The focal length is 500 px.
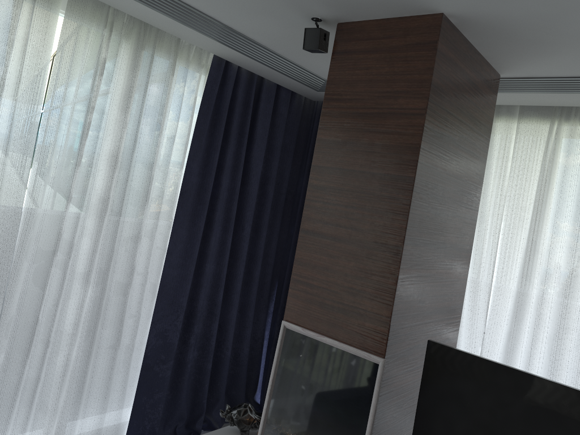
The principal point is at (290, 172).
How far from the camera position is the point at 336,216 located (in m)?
2.11

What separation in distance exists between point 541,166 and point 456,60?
1276 millimetres

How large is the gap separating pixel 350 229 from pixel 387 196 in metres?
0.21

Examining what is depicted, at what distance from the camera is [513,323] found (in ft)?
9.68

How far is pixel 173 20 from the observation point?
2.66 meters

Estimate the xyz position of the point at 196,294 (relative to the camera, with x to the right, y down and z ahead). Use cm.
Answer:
(-63, 81, 336)

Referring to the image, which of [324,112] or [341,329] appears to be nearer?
[341,329]

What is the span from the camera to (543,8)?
1767 millimetres

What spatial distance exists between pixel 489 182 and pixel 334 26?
5.24 feet

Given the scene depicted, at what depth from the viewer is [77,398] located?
9.05 feet

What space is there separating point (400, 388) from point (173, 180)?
5.96 feet

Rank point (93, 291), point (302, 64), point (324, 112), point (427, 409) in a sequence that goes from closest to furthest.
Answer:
point (427, 409) < point (324, 112) < point (93, 291) < point (302, 64)

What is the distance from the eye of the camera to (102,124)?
275 centimetres

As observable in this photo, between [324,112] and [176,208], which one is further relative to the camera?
[176,208]

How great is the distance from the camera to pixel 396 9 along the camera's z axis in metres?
2.01

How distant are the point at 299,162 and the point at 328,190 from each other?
1914 millimetres

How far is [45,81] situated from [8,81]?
0.54 ft

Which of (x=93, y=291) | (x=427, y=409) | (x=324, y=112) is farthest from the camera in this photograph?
(x=93, y=291)

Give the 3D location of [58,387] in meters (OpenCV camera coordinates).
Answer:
(-1.23, 1.14, 2.65)

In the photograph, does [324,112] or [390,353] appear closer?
[390,353]

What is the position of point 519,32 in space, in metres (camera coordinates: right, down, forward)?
(0.92, -0.56, 2.01)

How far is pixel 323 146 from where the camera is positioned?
220 cm

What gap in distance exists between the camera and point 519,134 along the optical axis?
3.16 metres
